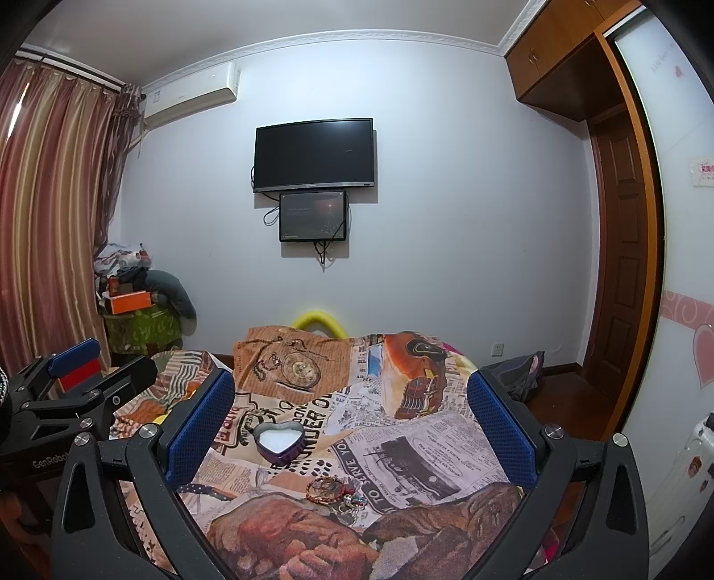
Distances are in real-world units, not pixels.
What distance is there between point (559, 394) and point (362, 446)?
1.826 m

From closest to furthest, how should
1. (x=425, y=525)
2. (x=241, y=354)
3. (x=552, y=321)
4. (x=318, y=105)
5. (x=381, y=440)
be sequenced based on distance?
(x=425, y=525) < (x=381, y=440) < (x=241, y=354) < (x=318, y=105) < (x=552, y=321)

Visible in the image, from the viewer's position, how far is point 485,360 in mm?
1693

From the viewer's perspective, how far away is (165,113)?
1.434 metres

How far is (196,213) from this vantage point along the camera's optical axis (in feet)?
5.381

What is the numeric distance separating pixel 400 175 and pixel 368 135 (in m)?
0.309

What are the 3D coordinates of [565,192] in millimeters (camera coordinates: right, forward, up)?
(1562, 1419, 743)

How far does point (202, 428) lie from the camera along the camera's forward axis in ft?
0.261

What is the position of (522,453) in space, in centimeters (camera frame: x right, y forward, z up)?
(5.5, 6.3, -5.0)

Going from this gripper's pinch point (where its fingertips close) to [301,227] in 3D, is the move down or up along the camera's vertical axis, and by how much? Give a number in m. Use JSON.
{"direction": "up", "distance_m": 0.425}

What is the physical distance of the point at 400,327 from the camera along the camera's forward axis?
168.4 centimetres

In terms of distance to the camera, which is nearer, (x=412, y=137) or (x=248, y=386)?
(x=248, y=386)

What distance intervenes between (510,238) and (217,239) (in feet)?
6.282

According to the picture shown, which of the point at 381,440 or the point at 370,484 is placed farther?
the point at 381,440

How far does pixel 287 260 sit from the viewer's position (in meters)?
1.658

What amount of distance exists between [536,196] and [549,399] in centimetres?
137.6

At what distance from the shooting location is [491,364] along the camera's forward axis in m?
1.648

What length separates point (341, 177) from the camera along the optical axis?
1471mm

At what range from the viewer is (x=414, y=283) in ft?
5.339

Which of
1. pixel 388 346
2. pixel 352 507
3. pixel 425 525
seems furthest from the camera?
pixel 388 346

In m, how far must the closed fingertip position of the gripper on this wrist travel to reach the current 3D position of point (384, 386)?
0.613

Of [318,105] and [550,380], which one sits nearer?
[318,105]

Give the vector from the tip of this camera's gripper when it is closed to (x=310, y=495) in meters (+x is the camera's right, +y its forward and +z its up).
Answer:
(-0.053, 0.178, -0.241)

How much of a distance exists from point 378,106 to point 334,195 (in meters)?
0.681

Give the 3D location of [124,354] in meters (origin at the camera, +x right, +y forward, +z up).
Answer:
(-1.511, 1.378, -0.400)

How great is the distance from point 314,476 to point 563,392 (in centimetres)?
197.2

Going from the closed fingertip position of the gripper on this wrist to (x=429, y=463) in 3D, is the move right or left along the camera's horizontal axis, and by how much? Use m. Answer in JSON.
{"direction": "right", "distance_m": 0.137}
